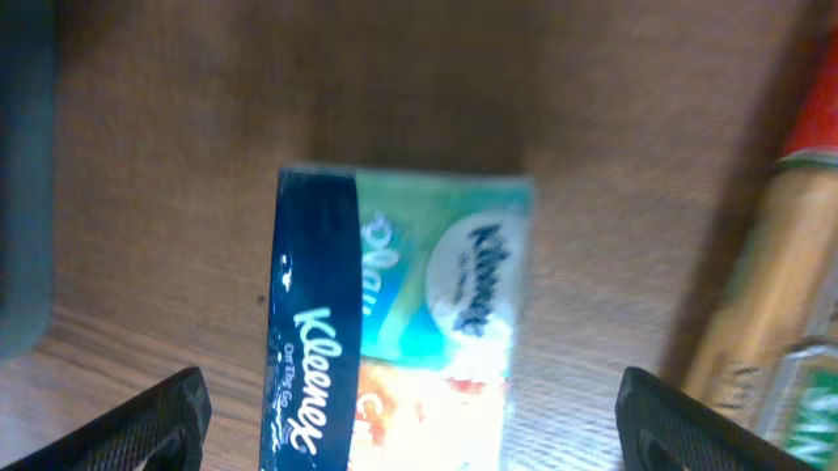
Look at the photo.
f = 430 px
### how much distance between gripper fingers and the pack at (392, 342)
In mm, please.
The pack at (392, 342) is 25mm away.

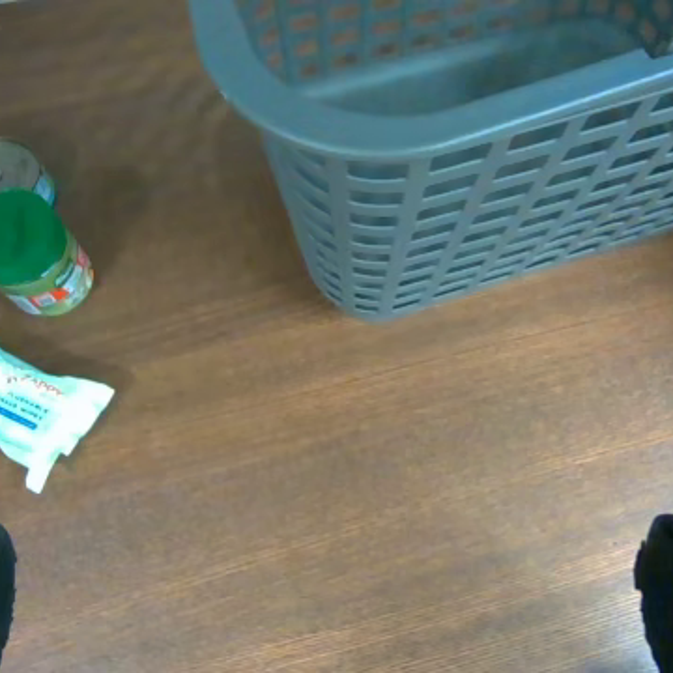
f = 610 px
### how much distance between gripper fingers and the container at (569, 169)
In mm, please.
The container at (569, 169) is 270mm away.

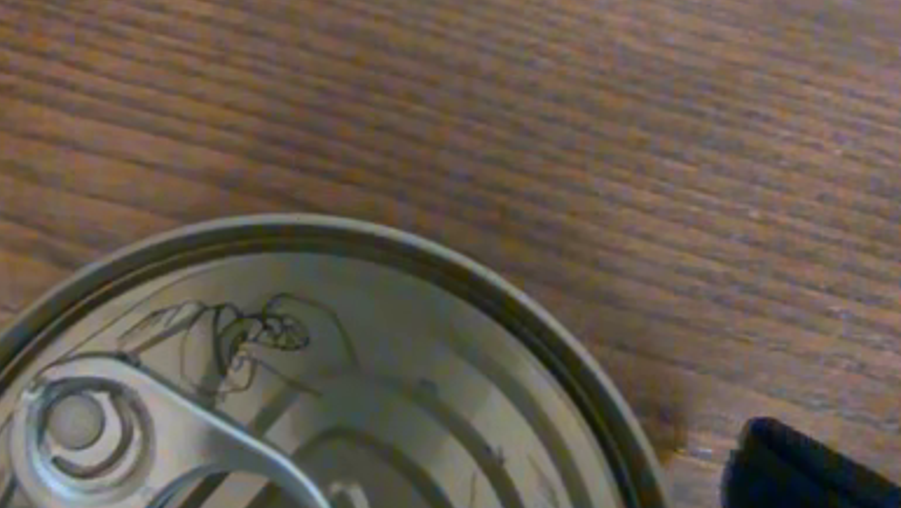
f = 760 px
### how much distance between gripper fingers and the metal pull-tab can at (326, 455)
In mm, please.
The metal pull-tab can at (326, 455) is 24mm away.

